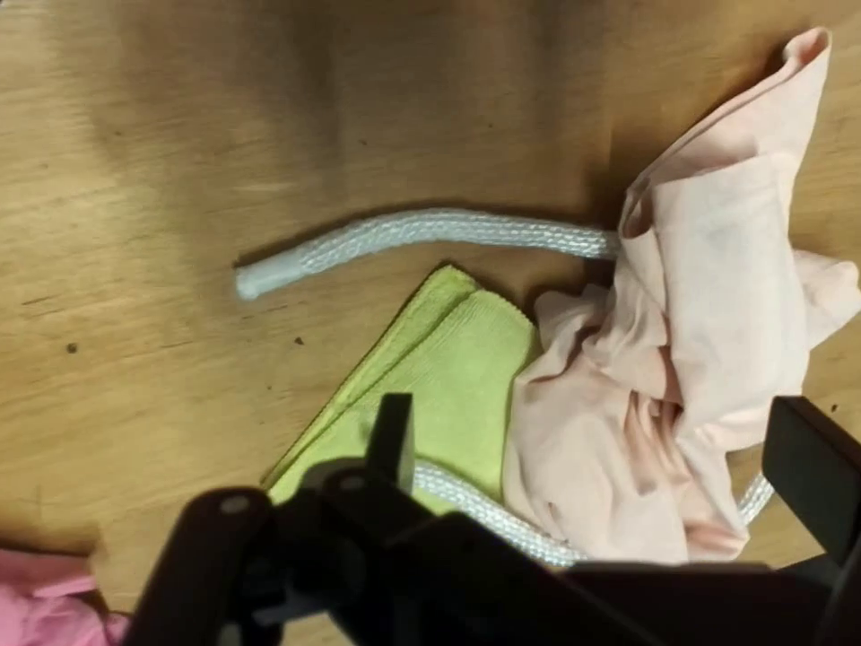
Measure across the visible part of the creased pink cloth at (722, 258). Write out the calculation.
Actual size ≈ 25.8 cm
Edge pixels: (579, 547), (829, 45)
Size in pixels = √((829 − 579)² + (547 − 45)²) = 561 px
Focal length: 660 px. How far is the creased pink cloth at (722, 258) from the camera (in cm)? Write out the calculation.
Distance from the camera = focal length × actual size ÷ size in pixels = 660 × 25.8 ÷ 561 = 30.4 cm
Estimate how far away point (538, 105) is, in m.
0.281
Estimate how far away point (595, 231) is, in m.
0.310
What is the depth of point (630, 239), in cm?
28.1
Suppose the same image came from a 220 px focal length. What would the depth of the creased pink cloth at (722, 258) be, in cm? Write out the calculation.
Distance from the camera = focal length × actual size ÷ size in pixels = 220 × 25.8 ÷ 561 = 10.1 cm
